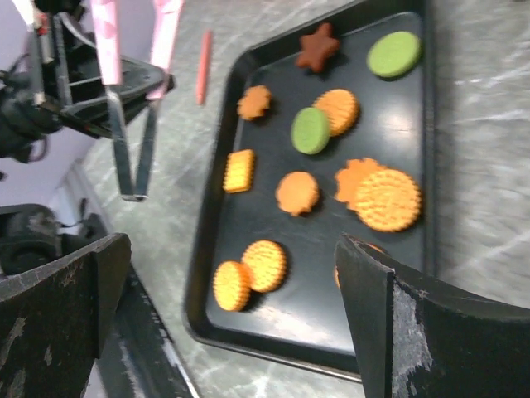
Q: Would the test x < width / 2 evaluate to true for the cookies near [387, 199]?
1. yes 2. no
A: 2. no
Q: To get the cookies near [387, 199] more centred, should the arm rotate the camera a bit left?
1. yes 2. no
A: 2. no
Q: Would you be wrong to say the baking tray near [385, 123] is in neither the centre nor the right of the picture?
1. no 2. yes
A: 2. yes
